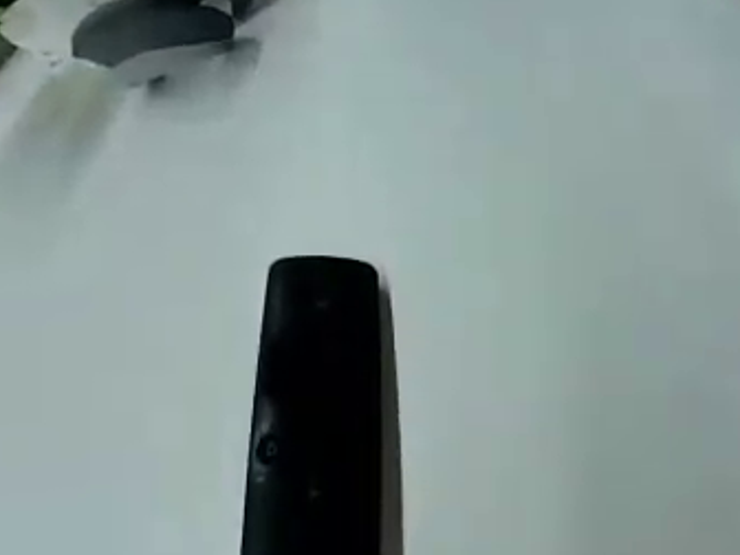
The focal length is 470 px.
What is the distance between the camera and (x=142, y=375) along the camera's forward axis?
0.175 m

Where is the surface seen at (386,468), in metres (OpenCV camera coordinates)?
(0.006, 0.058, 0.134)

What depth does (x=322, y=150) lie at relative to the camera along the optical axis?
0.217 meters

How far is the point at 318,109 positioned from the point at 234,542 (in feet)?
0.680

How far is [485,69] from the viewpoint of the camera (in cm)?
22.6

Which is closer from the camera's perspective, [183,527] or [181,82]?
[183,527]

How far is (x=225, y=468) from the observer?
146 mm

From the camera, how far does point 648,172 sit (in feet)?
0.564

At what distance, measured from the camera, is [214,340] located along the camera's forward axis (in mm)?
174

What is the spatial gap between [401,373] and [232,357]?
0.065 meters

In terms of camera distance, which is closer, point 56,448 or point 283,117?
point 56,448

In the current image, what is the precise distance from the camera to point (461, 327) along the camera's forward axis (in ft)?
0.506

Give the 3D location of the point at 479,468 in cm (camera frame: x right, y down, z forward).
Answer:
(3.4, 5.5, 12.9)

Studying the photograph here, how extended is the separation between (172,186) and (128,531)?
17.6cm

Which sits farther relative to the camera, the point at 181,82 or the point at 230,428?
the point at 181,82

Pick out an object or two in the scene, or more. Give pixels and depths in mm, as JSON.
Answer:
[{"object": "black remote", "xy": [311, 476], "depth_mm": 112}, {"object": "white table", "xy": [641, 300], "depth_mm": 145}]

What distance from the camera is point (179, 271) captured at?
7.84 inches

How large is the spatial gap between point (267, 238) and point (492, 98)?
0.128 meters
